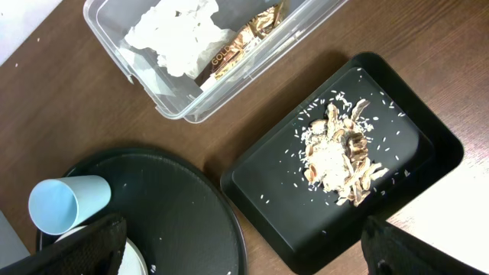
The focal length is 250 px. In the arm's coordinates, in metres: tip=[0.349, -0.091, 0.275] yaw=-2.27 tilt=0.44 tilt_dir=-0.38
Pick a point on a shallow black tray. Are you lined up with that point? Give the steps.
Shallow black tray: at (309, 228)
Spot straight below the gripper: (270, 157)
Error right in the image ~ 0.060 m
Error up in the image ~ -0.107 m
Image right, in the arm's axes = (cos(yaw), sin(yaw)) = (cos(-2.27), sin(-2.27)) = (-0.644, -0.765)
Image up, in the arm's axes = (-sin(yaw), cos(yaw)) = (0.765, -0.644)
Move = error right * image right + error up * image up = 0.060 * (-0.644, -0.765) + (-0.107) * (0.765, -0.644) = (-0.120, 0.023) m
Target = tip + move = (0.349, -0.091) + (-0.120, 0.023) = (0.229, -0.068) m
Distance to move = sqrt((-0.120)**2 + 0.023**2) = 0.122 m
Lined up (within 0.02 m)? 0.122 >= 0.02, so no
